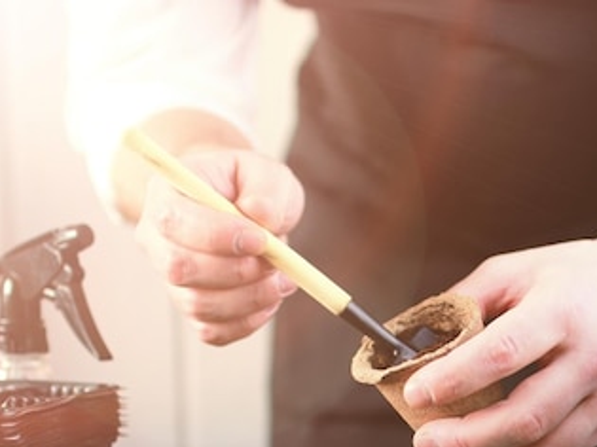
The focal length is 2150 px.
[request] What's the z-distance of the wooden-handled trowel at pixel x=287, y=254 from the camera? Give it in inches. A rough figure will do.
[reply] 43in
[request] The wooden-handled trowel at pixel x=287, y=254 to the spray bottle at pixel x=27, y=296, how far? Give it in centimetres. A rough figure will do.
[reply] 18cm
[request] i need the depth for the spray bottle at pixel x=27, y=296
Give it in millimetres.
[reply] 1190mm
